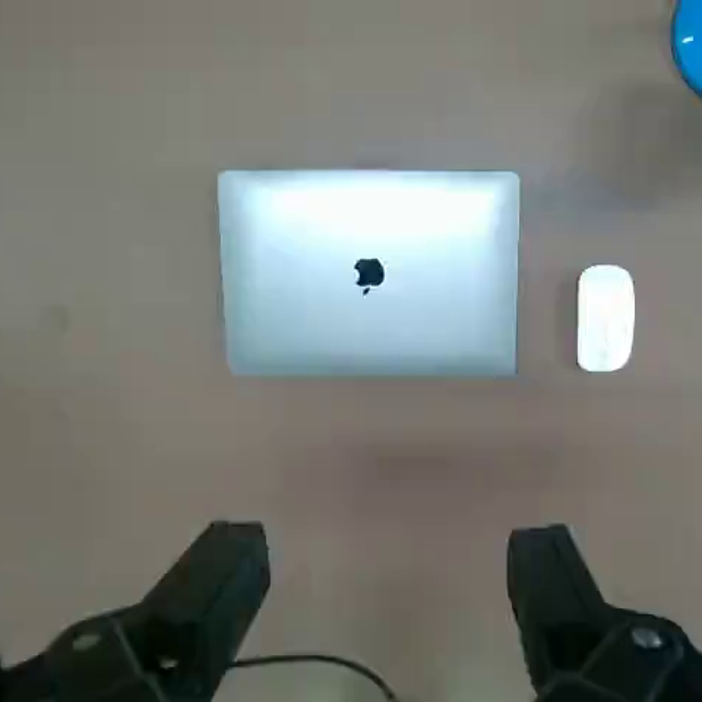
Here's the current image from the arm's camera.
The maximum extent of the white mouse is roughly 0.112m.
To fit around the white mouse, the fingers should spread 0.060m.
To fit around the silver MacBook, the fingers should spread 0.208m.
